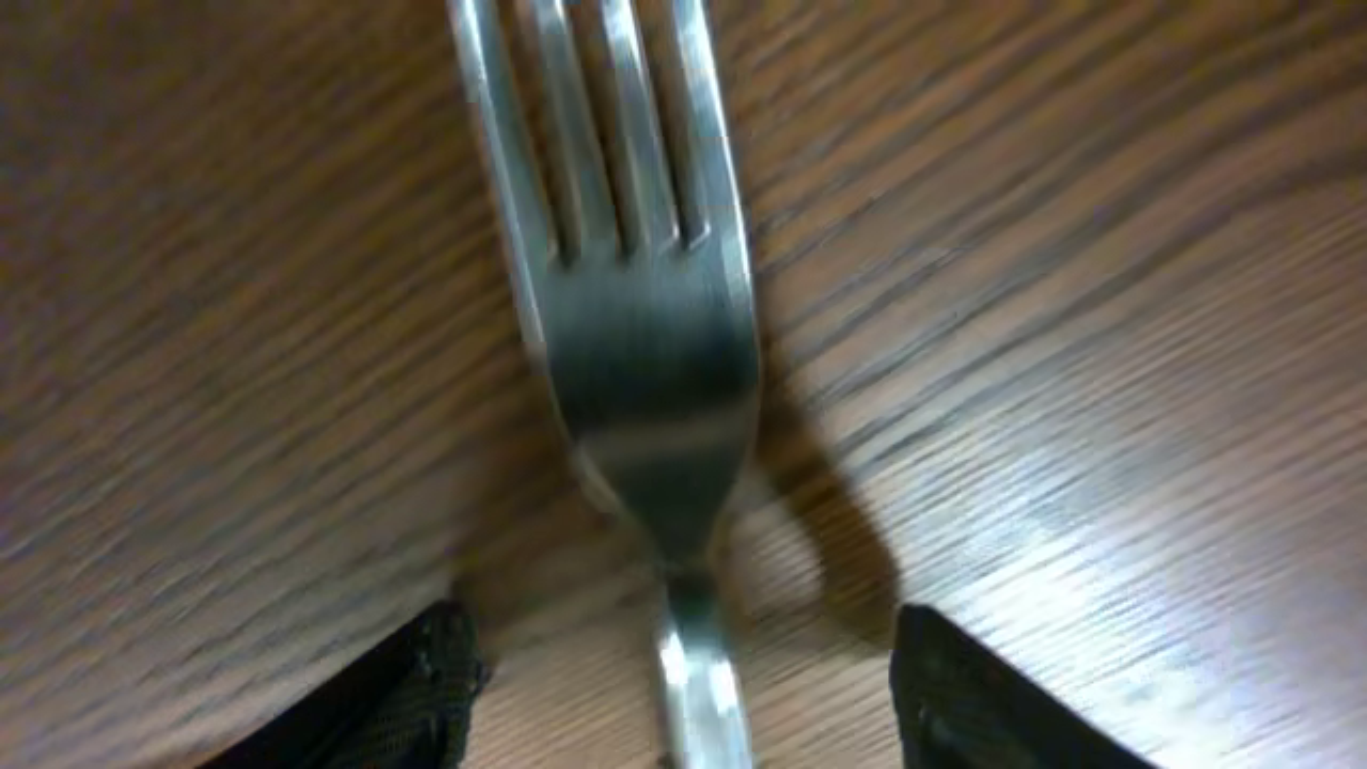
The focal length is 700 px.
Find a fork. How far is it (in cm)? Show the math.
Position in the image: (631, 323)
Endpoints: (552, 393), (758, 355)
Span in pixels = sqrt((758 - 552)^2 + (393 - 355)^2) = 209 px
Actual span ≈ 2.5 cm
Distance = focal length * actual span / span in pixels = 700 * 2.5 / 209 = 8.4 cm
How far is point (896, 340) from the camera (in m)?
0.085
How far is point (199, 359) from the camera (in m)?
0.082
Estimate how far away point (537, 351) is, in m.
0.083
